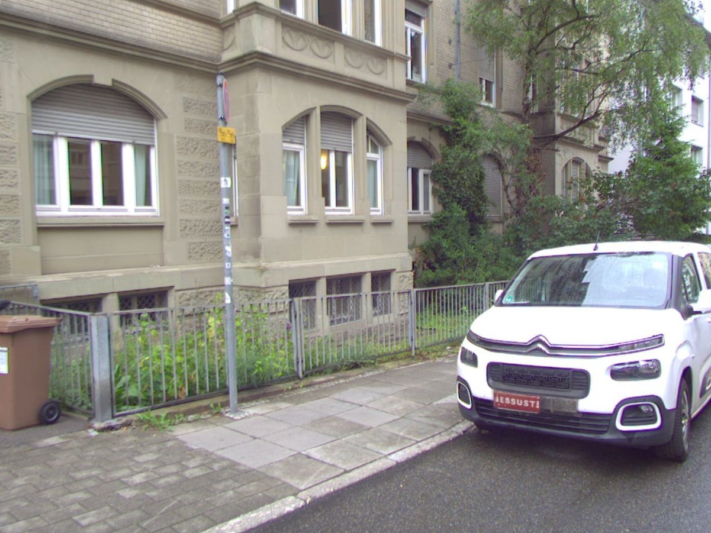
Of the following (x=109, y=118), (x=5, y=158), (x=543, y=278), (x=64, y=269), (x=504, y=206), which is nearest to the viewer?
(x=543, y=278)

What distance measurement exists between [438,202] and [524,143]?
3.19 metres

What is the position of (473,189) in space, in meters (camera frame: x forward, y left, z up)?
(16.76, -3.35, 2.10)

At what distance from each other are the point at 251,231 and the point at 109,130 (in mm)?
2649

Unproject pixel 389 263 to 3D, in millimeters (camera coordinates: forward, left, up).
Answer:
(12230, -704, 55)

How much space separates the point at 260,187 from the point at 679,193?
1108 cm

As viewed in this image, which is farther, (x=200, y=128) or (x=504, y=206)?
(x=504, y=206)

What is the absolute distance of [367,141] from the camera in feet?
39.7

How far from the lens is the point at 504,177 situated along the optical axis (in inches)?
623

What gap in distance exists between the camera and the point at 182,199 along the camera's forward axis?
952 cm

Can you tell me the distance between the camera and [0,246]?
7375mm

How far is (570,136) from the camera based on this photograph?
1955 cm

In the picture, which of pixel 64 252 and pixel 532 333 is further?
pixel 64 252

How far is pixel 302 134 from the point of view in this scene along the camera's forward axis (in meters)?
10.5

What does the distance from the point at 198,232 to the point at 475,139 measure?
7.16 meters

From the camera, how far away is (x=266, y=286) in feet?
31.6

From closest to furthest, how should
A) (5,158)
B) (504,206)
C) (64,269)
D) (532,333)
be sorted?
(532,333)
(5,158)
(64,269)
(504,206)

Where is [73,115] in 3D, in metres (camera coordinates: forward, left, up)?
(8.33, 4.08, 2.10)

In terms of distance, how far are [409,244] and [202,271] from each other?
4.89 meters

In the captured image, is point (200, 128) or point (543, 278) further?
point (200, 128)

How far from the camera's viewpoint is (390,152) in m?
12.3

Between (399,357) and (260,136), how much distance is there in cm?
408

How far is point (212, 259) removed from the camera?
10.1 m
